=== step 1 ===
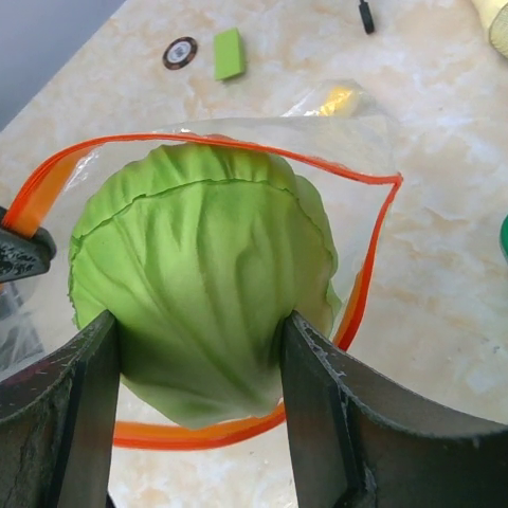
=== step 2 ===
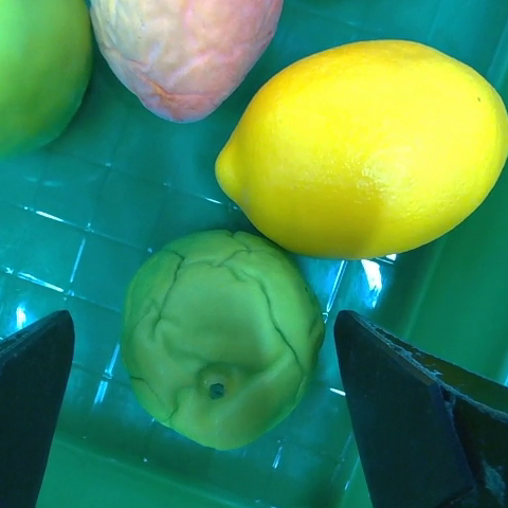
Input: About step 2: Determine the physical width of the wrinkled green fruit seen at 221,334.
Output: 60 millimeters
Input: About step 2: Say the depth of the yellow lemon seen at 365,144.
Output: 122 millimeters
